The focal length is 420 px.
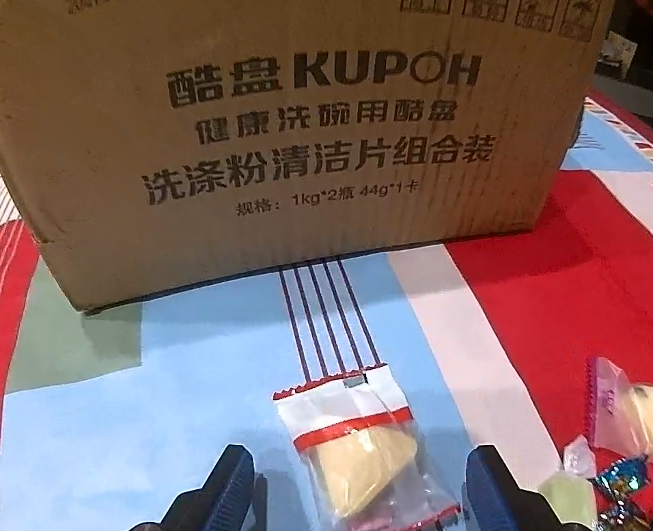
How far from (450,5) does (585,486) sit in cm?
16.3

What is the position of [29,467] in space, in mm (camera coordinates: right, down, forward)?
(-119, 70, 119)

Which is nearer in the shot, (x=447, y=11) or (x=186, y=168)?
(x=447, y=11)

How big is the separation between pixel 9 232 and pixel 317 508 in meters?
0.26

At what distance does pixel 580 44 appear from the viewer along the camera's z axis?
0.13 metres

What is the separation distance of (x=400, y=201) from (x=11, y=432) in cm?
19.2

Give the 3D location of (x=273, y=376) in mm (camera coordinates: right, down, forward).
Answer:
(-20, 40, 149)

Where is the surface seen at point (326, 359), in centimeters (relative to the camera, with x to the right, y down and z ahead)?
(0.0, 3.5, 15.4)

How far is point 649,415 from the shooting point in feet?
0.40

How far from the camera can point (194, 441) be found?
131mm

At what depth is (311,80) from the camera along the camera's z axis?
0.13m

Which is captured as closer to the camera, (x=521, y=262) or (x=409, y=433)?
(x=409, y=433)

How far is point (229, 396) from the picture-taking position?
144mm

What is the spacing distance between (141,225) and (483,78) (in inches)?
5.31

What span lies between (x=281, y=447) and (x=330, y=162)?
0.331 feet

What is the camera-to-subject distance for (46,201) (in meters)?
0.12

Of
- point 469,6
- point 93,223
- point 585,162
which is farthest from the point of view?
point 585,162

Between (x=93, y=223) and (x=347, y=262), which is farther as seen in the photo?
(x=347, y=262)

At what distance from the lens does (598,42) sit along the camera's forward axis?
0.13 meters

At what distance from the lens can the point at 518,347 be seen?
0.515ft

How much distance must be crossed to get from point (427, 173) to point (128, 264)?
0.409 feet

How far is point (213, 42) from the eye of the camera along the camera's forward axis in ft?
0.35

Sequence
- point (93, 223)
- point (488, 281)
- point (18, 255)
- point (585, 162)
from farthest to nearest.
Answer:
point (585, 162) → point (18, 255) → point (488, 281) → point (93, 223)
